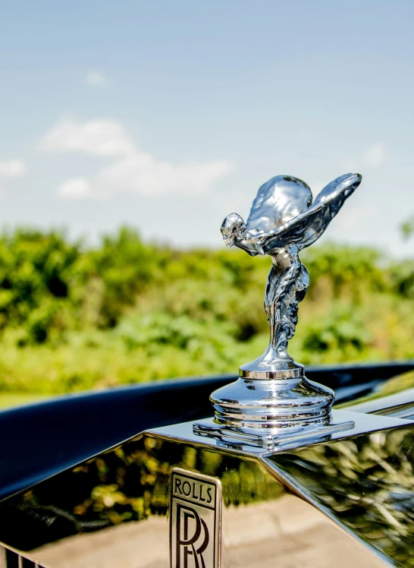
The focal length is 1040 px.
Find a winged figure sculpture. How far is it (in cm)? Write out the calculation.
Location: (283, 244)
Edge pixels: (262, 370), (297, 178)
Apparent size = sqrt((297 - 262)^2 + (370 - 178)^2) = 195 px
True size ≈ 10.6 cm
Distance from the camera = focal length * true size / apparent size = 1040 * 10.6 / 195 = 56.5 cm
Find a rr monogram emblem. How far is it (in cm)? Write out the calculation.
Location: (195, 520)
Edge pixels: (193, 473), (196, 567)
Apparent size = sqrt((196 - 193)^2 + (567 - 473)^2) = 94 px
True size ≈ 4.6 cm
Distance from the camera = focal length * true size / apparent size = 1040 * 4.6 / 94 = 50.9 cm
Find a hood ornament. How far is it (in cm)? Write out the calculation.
Location: (287, 285)
Edge pixels: (265, 445), (294, 178)
Apparent size = sqrt((294 - 265)^2 + (445 - 178)^2) = 269 px
True size ≈ 14.4 cm
Distance from the camera = focal length * true size / apparent size = 1040 * 14.4 / 269 = 55.7 cm
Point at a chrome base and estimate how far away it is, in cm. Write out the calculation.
Location: (271, 435)
Edge pixels: (197, 435), (353, 426)
Apparent size = sqrt((353 - 197)^2 + (435 - 426)^2) = 156 px
True size ≈ 7.9 cm
Distance from the camera = focal length * true size / apparent size = 1040 * 7.9 / 156 = 52.7 cm
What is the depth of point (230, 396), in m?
0.548
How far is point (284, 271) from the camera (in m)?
0.573
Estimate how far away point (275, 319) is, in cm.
57.5
